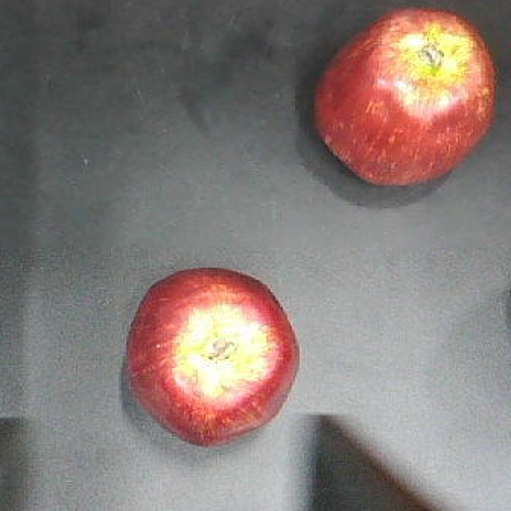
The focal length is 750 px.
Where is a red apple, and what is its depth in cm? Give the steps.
Location: (213, 352)
Edges: (170, 275), (248, 430)
Span in the image = √((248 − 170)² + (430 − 275)²) = 174 px
Actual span ≈ 7.0 cm
Distance = focal length × actual span ÷ span in the image = 750 × 7.0 ÷ 174 = 30.2 cm
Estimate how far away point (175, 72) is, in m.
0.40
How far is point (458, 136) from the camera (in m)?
0.32
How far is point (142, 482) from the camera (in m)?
0.35
